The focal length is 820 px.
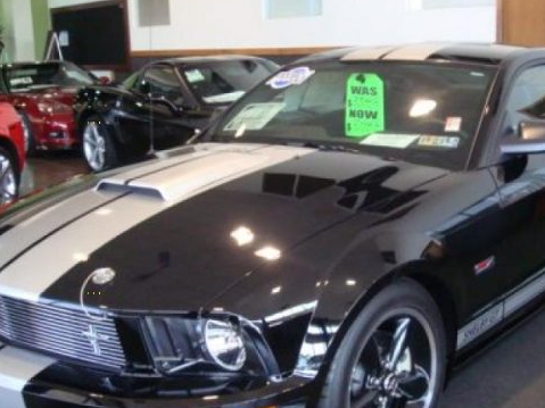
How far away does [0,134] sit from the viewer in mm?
6133

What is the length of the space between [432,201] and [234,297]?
855mm

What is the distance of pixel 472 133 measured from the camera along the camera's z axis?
2997 mm

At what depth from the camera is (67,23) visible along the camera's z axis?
48.2 ft

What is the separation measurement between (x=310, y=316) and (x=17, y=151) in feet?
15.4

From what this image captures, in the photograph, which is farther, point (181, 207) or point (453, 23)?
point (453, 23)

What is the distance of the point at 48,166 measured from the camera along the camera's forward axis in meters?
9.47

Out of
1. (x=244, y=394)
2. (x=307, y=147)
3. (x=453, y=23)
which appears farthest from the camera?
(x=453, y=23)

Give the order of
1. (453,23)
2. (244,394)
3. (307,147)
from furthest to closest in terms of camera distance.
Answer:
(453,23)
(307,147)
(244,394)

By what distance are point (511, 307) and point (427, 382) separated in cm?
65

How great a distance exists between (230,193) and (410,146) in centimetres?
75

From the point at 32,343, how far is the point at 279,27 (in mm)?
8735

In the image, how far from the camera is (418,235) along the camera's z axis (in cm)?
252

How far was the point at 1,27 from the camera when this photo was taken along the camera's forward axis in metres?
19.2

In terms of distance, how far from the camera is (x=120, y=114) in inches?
318

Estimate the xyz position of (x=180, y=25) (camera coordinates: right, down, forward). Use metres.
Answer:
(-1.35, -2.63, 12.24)

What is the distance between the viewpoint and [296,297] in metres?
2.17

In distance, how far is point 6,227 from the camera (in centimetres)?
273

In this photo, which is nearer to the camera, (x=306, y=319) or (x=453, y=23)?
(x=306, y=319)

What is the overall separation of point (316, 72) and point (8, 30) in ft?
57.5

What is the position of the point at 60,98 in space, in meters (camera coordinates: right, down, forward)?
(-2.51, -1.25, 9.92)

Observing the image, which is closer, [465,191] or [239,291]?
[239,291]

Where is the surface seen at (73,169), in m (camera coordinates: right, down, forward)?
(-2.19, -0.37, 9.15)
